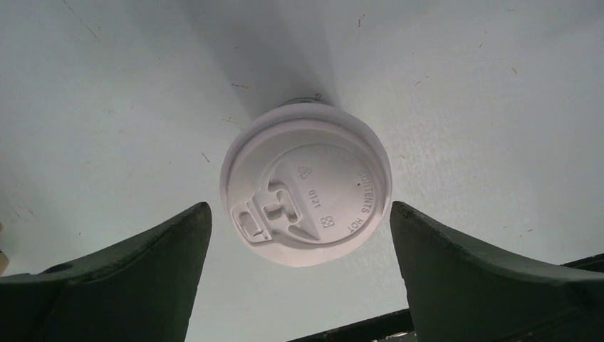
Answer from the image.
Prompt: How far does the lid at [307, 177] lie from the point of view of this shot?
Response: 14 cm

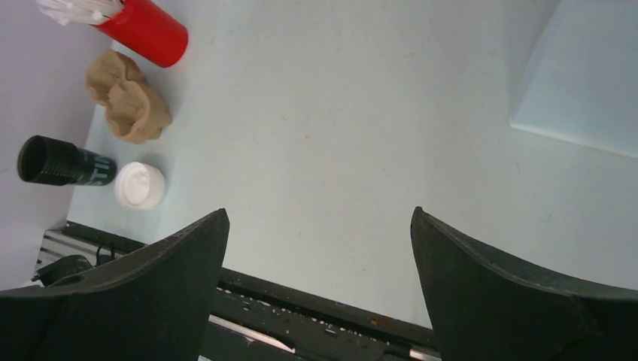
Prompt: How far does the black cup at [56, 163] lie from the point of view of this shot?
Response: 59 cm

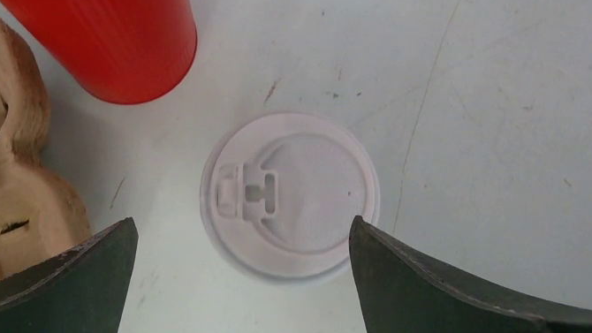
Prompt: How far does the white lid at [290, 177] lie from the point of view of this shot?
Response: 18 cm

